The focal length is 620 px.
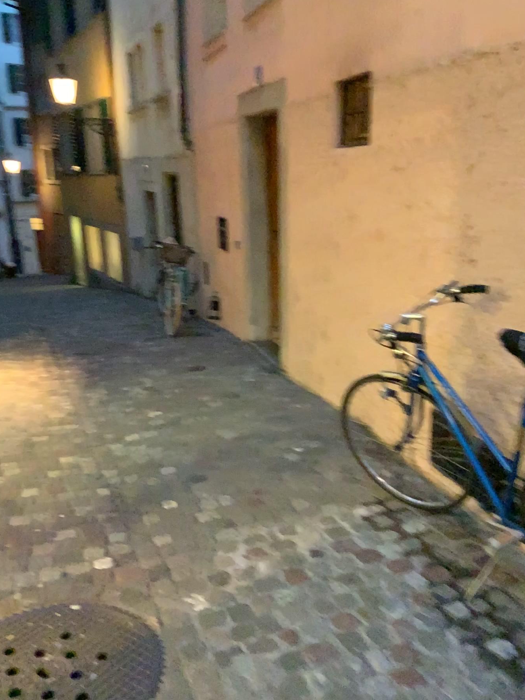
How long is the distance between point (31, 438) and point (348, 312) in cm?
213

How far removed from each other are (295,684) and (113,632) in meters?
0.63

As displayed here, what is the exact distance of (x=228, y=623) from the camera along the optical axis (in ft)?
6.72

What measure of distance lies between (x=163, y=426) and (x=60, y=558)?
5.21 feet

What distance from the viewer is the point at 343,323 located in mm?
4038

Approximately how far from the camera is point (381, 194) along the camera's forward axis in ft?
11.1

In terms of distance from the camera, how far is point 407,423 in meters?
2.74

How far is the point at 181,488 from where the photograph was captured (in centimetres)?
309

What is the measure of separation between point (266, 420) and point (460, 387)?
5.03 ft

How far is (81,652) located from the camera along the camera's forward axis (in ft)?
6.29

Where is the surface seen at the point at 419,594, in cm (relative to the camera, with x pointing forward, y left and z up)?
(217, -55, -85)

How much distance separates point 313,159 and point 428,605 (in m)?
3.15

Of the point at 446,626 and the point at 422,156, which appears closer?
the point at 446,626

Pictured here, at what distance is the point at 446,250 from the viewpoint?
2801mm

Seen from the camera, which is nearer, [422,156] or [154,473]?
[422,156]

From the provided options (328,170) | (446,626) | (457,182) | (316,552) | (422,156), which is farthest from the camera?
(328,170)

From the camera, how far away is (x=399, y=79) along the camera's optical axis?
3.09 m

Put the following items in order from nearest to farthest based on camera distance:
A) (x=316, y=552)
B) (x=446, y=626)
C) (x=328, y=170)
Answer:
(x=446, y=626), (x=316, y=552), (x=328, y=170)

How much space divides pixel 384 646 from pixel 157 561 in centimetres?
95

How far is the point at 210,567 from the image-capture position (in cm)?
239

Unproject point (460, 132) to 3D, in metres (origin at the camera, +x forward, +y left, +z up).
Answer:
(2.60, -0.83, 0.91)

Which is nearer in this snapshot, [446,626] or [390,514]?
[446,626]

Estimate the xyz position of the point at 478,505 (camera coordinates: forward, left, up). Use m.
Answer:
(2.72, -0.94, -0.68)
